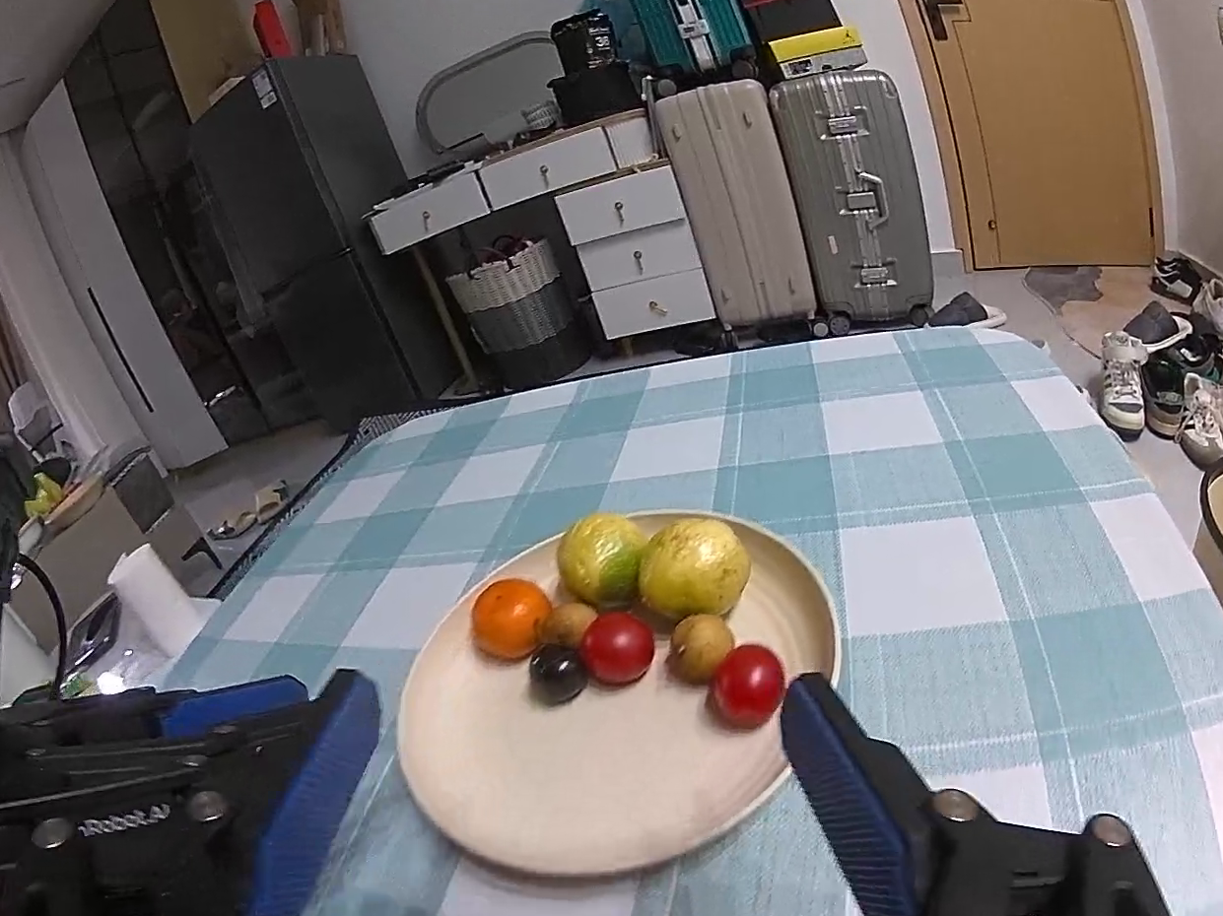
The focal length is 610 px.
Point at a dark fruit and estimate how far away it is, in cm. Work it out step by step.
Location: (560, 679)
Edge pixels: (553, 644), (564, 702)
Size in pixels = √((564 − 553)² + (702 − 644)²) = 59 px
Actual size ≈ 2.6 cm
Depth = focal length × actual size / size in pixels = 610 × 2.6 / 59 = 26.9 cm
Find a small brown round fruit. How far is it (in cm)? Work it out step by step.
Location: (702, 638)
Edge pixels: (677, 675), (718, 618)
Size in pixels = √((718 − 677)² + (675 − 618)²) = 70 px
Actual size ≈ 2.9 cm
Depth = focal length × actual size / size in pixels = 610 × 2.9 / 70 = 25.3 cm
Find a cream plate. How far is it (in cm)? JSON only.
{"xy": [614, 781], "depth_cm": 22.6}
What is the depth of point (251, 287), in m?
2.076
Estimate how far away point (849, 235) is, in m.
1.348
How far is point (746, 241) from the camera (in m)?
1.469
